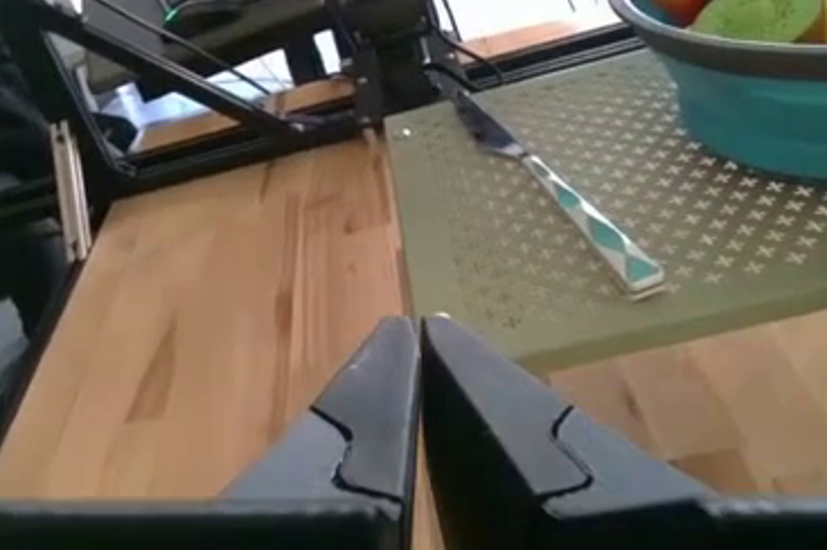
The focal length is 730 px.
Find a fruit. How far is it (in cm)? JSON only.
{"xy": [765, 10], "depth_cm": 28.3}
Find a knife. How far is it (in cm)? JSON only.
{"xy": [636, 269], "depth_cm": 28.4}
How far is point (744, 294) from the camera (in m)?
0.272
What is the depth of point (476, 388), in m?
0.079
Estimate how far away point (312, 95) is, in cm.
91.2
